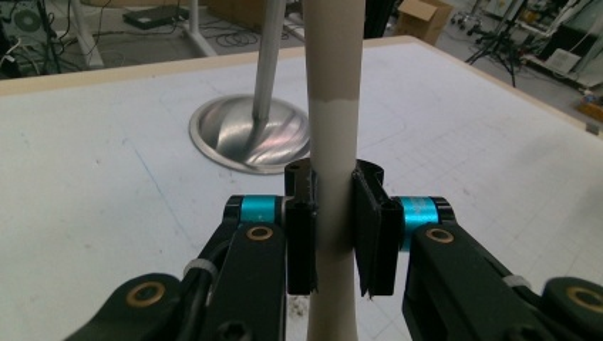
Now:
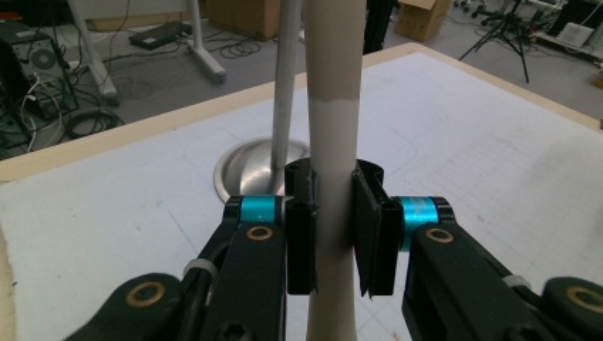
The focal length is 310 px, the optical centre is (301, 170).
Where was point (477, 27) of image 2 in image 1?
[471, 44]
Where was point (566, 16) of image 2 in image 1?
[555, 43]
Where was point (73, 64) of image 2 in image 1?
[60, 33]
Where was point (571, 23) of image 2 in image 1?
[559, 49]
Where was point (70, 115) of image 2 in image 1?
hidden
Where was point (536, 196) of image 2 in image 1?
[523, 178]
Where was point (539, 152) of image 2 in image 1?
[527, 141]
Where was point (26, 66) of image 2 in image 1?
[7, 25]
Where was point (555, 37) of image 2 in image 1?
[544, 61]
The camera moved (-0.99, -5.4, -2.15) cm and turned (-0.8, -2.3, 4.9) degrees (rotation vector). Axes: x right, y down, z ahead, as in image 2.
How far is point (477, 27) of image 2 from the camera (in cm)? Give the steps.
Same point in image 1: (471, 44)
Lens distortion: small
With the camera's turn undone = (471, 44) rotated by (0.8, 2.3, -4.9) degrees = (477, 21)
Disparity in y = 21 - 27 = -6 px, too small to triangulate
Depth by eye: about 329.5 cm
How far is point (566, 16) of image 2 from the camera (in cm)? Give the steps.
Same point in image 1: (555, 43)
Lens distortion: small
With the camera's turn undone = (555, 43) rotated by (0.8, 2.3, -4.9) degrees = (566, 11)
Disparity in y = 11 - 16 = -5 px, too small to triangulate
Depth by eye: about 292.2 cm
